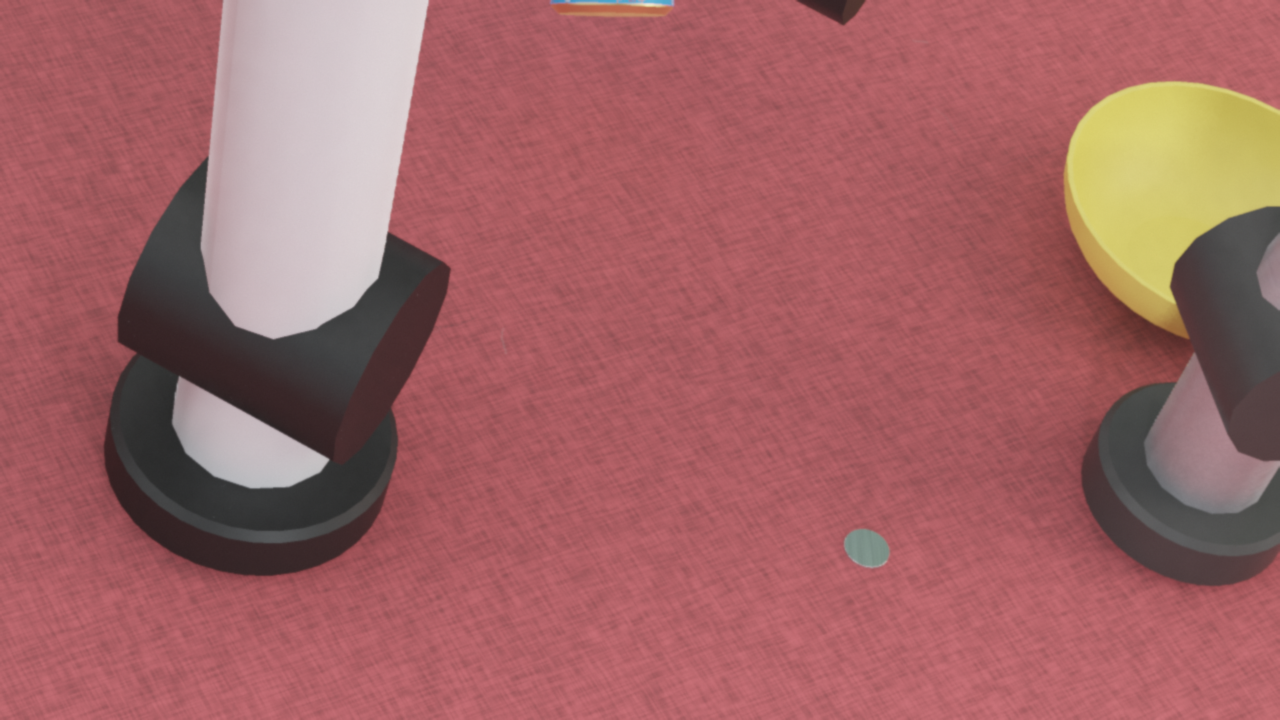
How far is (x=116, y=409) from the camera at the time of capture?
1590mm

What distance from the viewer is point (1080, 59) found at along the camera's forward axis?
197.4 cm

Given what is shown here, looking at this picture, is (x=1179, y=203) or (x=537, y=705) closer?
(x=537, y=705)

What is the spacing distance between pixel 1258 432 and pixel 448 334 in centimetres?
41.8

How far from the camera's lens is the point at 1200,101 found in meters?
1.90

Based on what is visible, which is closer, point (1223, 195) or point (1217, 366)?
point (1217, 366)

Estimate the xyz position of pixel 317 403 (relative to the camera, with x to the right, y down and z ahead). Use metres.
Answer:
(-0.146, 0.020, 1.491)

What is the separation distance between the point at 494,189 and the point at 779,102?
0.638ft

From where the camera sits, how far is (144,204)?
172.3cm

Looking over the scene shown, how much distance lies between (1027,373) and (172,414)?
19.02 inches

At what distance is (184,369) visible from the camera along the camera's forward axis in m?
1.52

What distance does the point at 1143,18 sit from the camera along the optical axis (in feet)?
6.60

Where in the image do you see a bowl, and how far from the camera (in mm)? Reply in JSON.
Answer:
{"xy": [1165, 182], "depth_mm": 1907}

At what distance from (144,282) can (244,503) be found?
0.436 feet

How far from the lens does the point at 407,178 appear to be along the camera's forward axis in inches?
70.06

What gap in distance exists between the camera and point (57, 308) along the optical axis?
5.461 ft

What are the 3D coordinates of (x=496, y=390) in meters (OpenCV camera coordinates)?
(-0.074, 0.016, 1.699)

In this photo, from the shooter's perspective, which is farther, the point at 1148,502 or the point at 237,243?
the point at 1148,502
